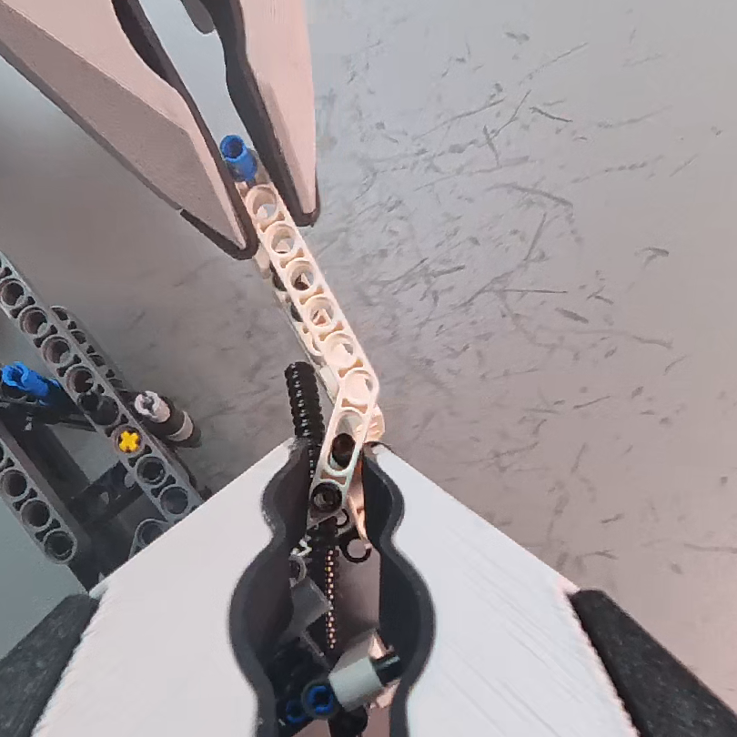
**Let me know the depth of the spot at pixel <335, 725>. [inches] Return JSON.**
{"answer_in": 5.2}

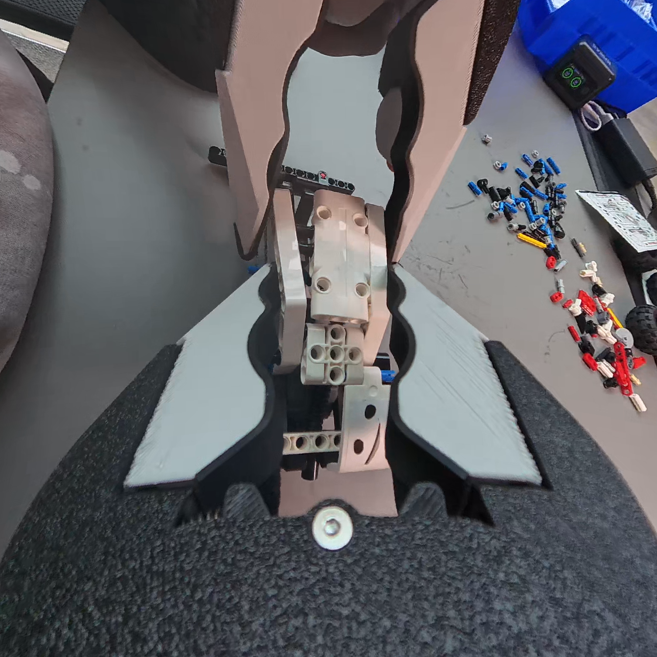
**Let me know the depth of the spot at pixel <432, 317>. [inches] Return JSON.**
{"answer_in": 4.0}

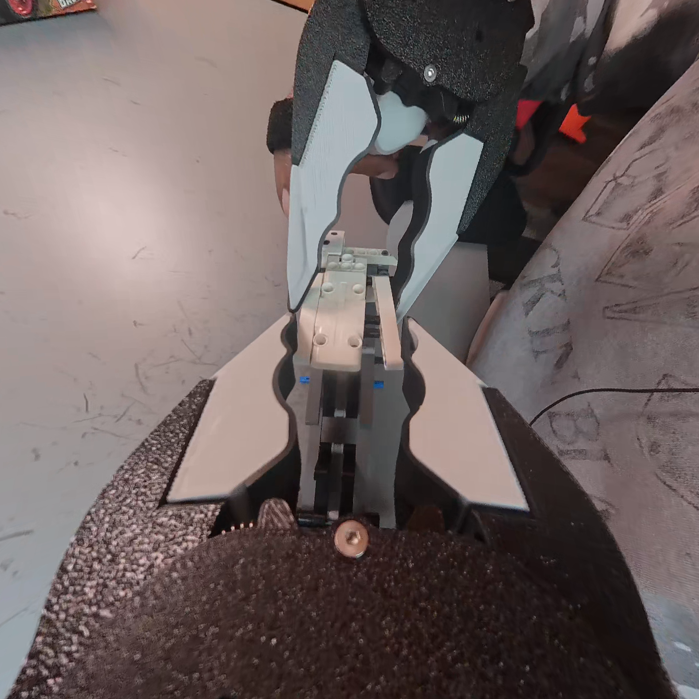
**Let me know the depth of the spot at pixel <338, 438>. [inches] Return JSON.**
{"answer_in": 6.6}

